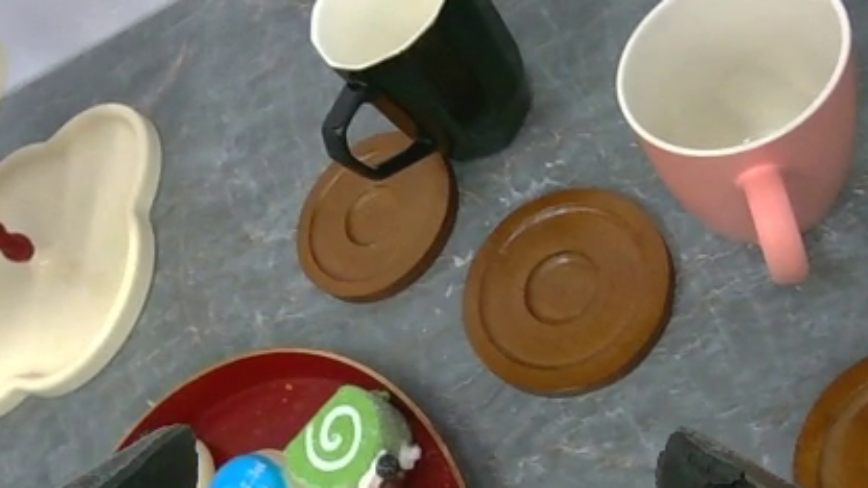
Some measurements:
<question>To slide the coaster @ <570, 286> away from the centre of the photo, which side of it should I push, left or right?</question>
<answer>Left.</answer>
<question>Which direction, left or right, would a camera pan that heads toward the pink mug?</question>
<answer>Right.</answer>
